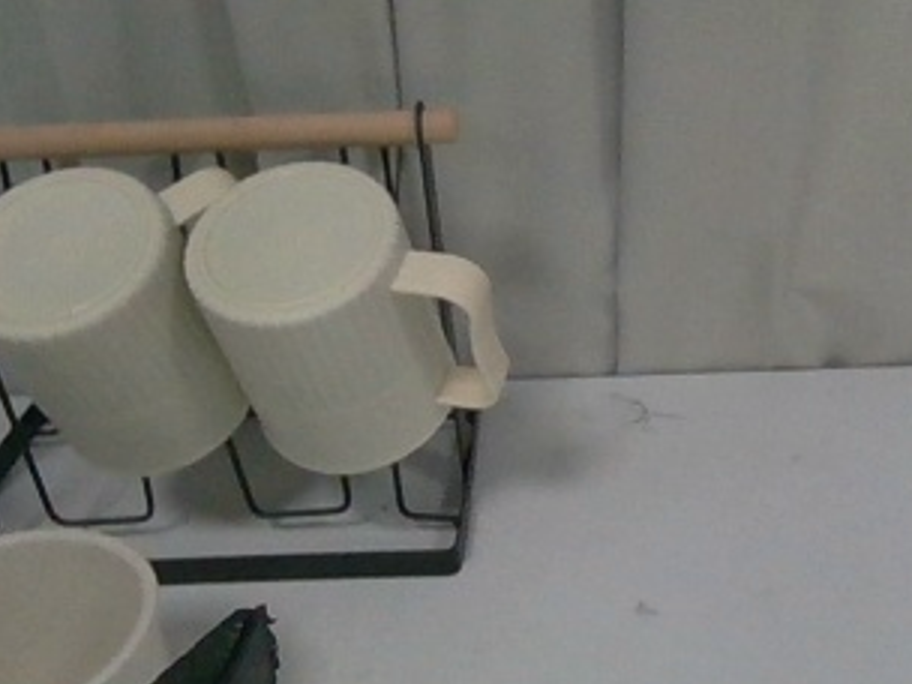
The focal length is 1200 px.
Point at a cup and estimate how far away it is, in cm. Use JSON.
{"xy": [310, 286], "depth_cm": 39.5}
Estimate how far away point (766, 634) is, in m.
0.461
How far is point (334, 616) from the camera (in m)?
0.474
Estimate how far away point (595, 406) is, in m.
0.606
